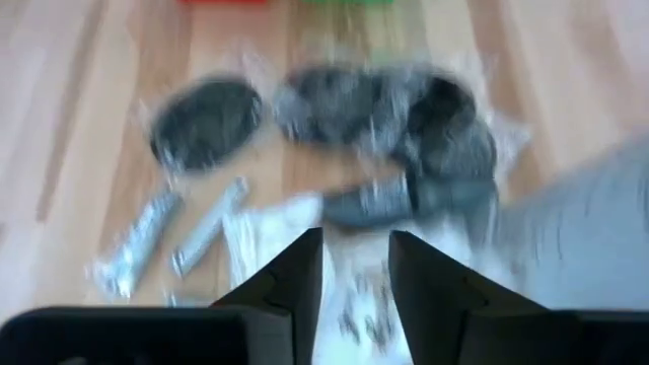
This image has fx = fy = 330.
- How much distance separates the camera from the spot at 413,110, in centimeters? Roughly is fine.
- 25 cm or so.
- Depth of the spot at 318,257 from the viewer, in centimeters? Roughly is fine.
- I'd say 9 cm.
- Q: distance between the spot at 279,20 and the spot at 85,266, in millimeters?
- That's roughly 263 mm.
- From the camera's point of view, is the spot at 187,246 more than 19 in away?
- No
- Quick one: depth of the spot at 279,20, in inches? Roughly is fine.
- Depth: 12 in.
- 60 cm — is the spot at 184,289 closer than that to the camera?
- Yes
